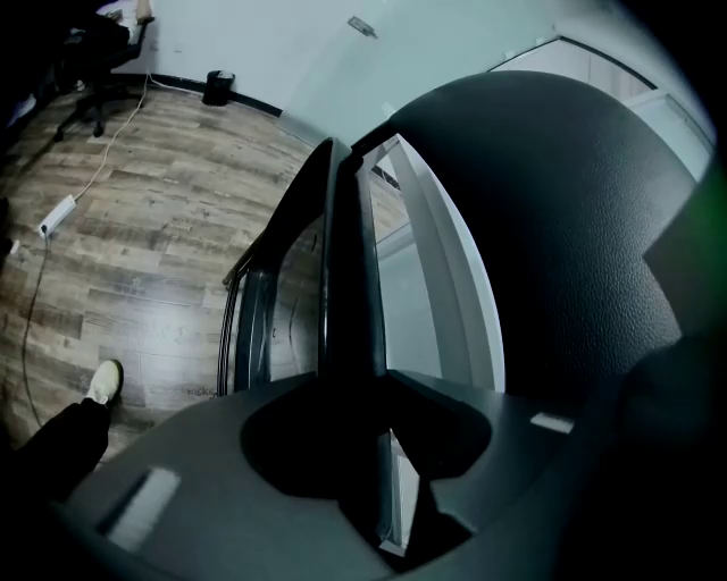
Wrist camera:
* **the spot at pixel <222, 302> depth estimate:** 57.8 cm
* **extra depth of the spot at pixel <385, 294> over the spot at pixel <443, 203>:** 87.3 cm
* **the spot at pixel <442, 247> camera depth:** 20.3 cm
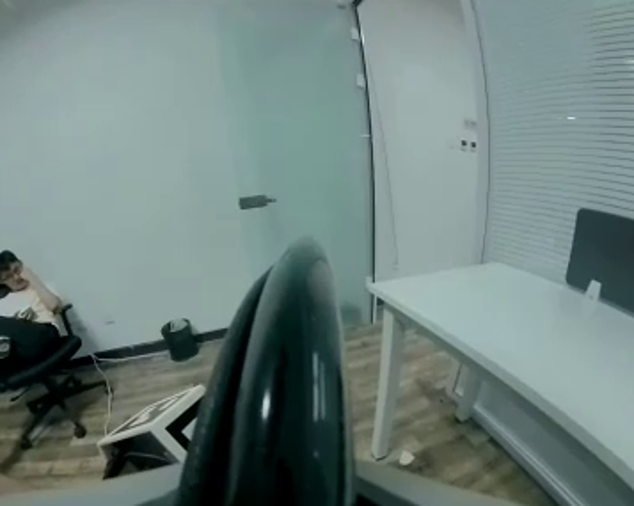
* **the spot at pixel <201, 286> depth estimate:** 176.3 cm
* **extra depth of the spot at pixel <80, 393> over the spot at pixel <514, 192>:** 31.1 cm
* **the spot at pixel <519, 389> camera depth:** 34.3 cm
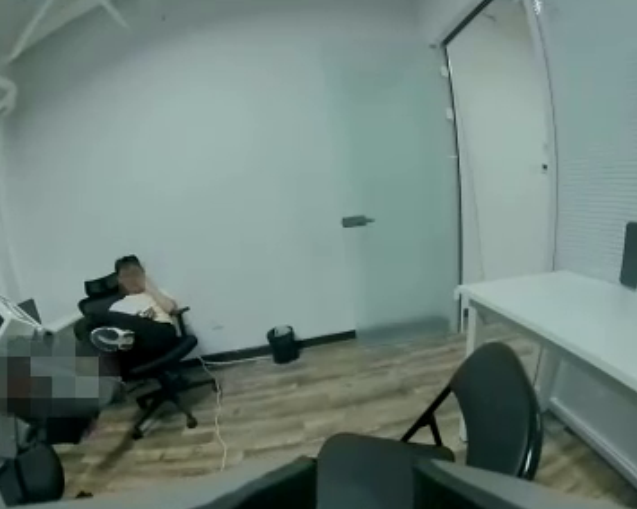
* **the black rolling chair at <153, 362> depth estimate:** 137.9 cm
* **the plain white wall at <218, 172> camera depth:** 202.2 cm
